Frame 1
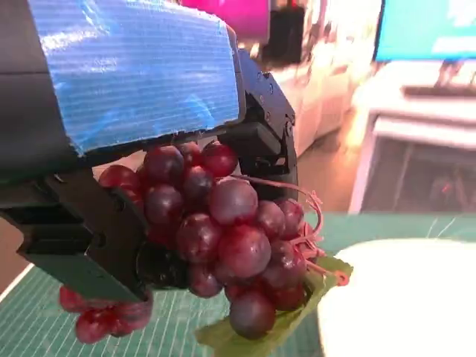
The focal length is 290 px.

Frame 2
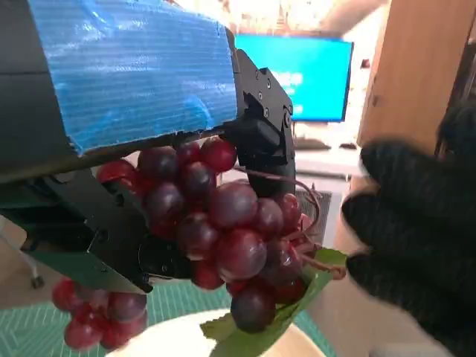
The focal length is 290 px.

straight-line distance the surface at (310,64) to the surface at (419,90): 210cm
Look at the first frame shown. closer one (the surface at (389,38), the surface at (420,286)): The surface at (420,286)
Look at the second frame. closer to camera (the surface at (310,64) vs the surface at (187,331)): The surface at (187,331)
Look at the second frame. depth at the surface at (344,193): 121cm
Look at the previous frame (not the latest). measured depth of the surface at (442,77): 118cm
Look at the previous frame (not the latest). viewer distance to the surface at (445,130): 106cm
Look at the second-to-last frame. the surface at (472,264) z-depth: 28cm
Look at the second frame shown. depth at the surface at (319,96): 120cm
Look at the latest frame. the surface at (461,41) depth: 240cm
